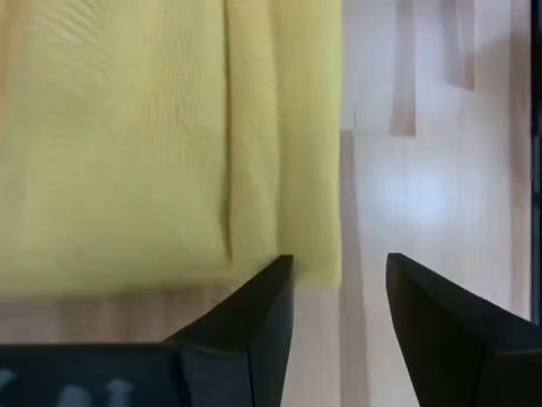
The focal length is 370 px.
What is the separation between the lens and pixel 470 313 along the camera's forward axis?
0.064 meters

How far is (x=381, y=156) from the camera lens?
14.7cm

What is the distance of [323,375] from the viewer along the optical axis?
0.443 ft

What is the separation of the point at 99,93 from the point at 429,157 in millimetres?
132

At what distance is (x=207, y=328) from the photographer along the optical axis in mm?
64

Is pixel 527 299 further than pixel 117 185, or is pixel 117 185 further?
pixel 527 299

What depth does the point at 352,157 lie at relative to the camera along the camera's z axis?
0.460ft

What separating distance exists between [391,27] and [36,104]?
130 mm

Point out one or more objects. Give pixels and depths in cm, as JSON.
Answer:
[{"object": "cloth", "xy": [318, 254], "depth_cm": 12.1}]

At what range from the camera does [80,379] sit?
0.123 feet

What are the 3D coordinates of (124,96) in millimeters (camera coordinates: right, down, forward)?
(-38, -28, 100)

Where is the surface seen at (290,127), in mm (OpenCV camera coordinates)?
(7, -25, 120)

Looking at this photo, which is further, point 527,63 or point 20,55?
point 527,63

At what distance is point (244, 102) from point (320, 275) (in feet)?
0.200

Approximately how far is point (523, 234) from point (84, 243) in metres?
0.219

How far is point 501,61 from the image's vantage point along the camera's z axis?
7.32 inches

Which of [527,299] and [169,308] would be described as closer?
[169,308]

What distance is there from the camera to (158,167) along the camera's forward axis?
0.105 metres
